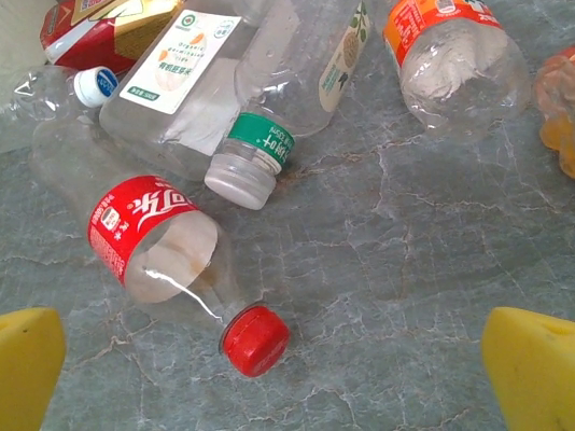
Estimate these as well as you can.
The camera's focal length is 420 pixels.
- the red-capped bottle seen at (167, 252) left or right of hand: Left.
- the red-capped bottle seen at (167, 252) offset from the fingertips along pointing direction: 110 mm.
- the orange bottle seen at (574, 80) left-right relation to gripper: Right.
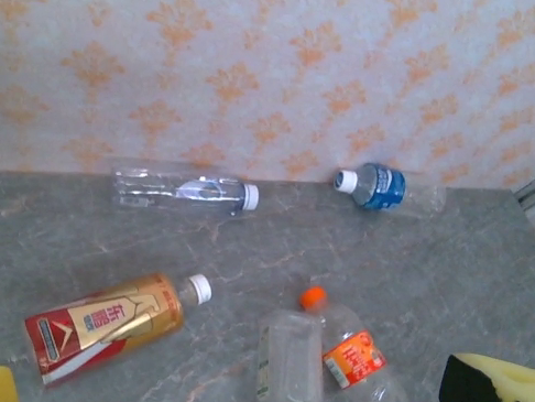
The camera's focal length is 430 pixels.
- the white cap seen at (198, 281) left or right of hand: Left.
- the orange cap seen at (313, 299) offset from the fingertips along pointing direction: 344 mm.
- the white label seen at (262, 383) left-right relation to gripper: Right.
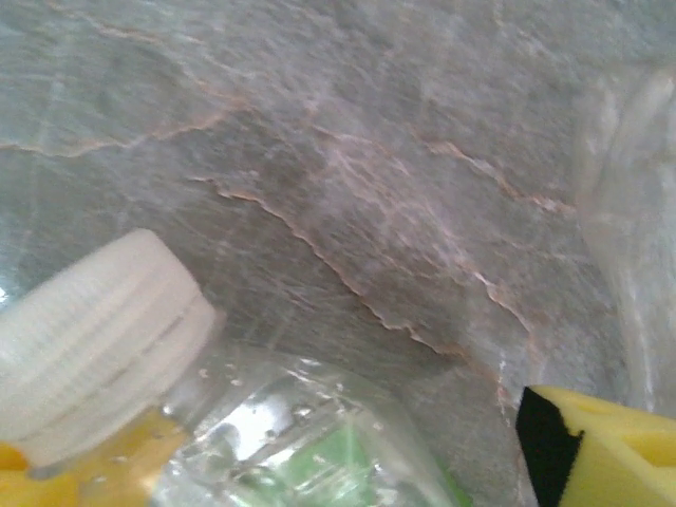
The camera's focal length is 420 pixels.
- the white cap seen at (107, 335) left or right of hand: Left.
